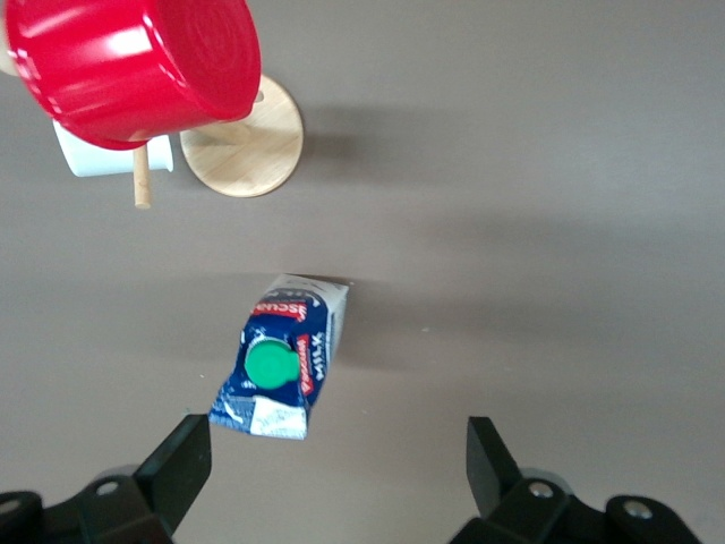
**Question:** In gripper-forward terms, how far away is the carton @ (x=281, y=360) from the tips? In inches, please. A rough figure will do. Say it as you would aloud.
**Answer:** five inches

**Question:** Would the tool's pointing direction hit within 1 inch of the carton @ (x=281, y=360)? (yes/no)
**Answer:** no

